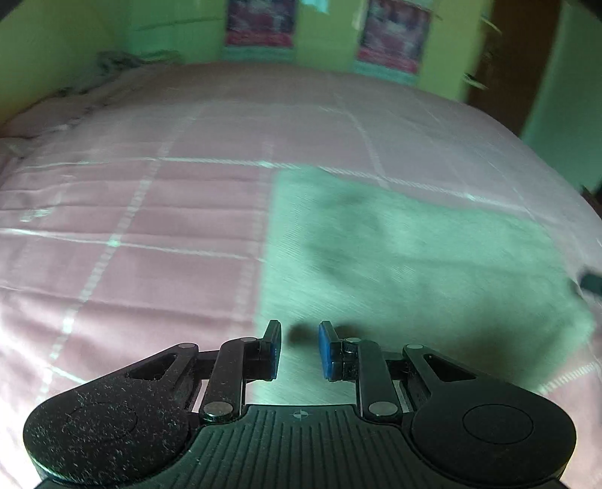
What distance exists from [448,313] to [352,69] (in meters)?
1.66

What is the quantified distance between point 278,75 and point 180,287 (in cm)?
74.4

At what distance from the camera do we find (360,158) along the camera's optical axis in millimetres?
369

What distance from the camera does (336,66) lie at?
134.0cm

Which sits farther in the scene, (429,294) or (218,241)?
(218,241)

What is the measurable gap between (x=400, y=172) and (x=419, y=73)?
152.4 centimetres

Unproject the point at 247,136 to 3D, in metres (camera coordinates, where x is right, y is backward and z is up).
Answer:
(-0.081, -0.379, 0.179)

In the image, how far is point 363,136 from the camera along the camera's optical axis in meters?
0.42

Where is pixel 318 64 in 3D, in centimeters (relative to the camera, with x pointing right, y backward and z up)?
(9.8, -133.4, 112.6)

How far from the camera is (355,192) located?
24.3cm

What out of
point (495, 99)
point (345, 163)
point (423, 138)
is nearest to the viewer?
point (345, 163)

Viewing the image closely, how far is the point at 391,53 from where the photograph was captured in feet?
4.10

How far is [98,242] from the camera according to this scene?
23.2cm

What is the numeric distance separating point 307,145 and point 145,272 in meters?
0.28

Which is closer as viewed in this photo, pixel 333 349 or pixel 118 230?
pixel 333 349

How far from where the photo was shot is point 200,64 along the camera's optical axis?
2.653ft

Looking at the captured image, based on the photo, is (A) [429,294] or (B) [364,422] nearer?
(B) [364,422]

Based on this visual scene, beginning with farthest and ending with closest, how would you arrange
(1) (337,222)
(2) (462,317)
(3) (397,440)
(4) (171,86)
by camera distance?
1. (4) (171,86)
2. (1) (337,222)
3. (2) (462,317)
4. (3) (397,440)

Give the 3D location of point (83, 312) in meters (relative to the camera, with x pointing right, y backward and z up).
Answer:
(-0.186, -0.182, -0.045)

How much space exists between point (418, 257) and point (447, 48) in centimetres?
178.2

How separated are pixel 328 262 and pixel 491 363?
0.462 ft

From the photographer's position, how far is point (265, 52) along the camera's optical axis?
127.0 centimetres

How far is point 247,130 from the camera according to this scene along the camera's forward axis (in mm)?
393
